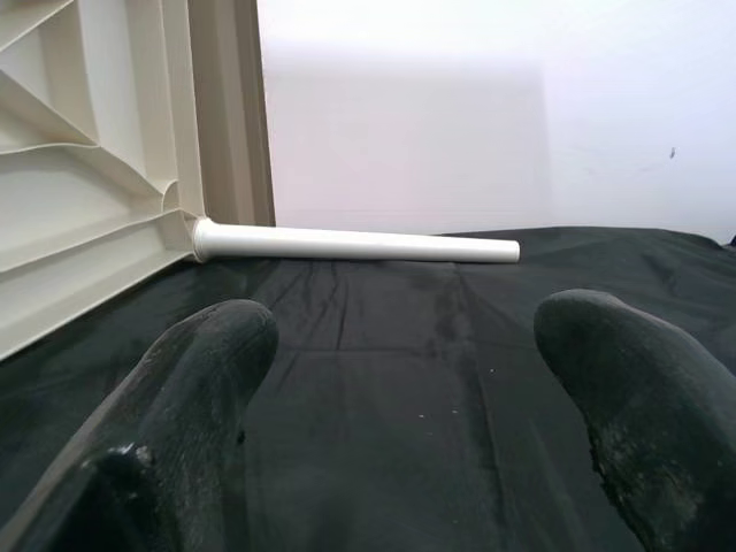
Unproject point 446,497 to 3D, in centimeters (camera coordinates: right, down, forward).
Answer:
(3.1, 9.0, 18.2)

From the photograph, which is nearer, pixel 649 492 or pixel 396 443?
pixel 649 492

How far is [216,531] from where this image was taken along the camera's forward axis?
71 mm

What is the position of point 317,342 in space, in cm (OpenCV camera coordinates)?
(-3.3, 4.8, 30.6)

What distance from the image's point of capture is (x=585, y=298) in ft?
0.30

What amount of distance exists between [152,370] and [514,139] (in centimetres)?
59.0

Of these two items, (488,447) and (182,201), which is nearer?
(488,447)

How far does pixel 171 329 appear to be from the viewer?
0.261 feet

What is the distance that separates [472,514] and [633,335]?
12.9 centimetres

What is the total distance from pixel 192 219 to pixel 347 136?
226 millimetres

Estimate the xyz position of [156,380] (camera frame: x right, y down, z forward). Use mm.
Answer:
(-30, 16, 65)

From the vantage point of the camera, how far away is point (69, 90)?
322mm

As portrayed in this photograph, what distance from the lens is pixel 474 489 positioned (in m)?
0.19

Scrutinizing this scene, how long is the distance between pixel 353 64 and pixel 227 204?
0.24m

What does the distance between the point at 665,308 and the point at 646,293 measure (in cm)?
2.9

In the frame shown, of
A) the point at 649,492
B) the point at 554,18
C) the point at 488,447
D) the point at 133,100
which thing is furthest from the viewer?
the point at 554,18

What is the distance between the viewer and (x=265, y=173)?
625 mm

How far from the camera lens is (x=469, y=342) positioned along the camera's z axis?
0.989 feet

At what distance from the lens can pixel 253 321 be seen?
9.1 centimetres

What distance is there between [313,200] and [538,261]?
0.30 meters

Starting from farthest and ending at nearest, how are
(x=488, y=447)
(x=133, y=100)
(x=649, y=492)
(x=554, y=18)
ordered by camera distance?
(x=554, y=18), (x=133, y=100), (x=488, y=447), (x=649, y=492)

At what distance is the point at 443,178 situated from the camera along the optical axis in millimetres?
604

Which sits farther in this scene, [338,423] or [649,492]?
[338,423]
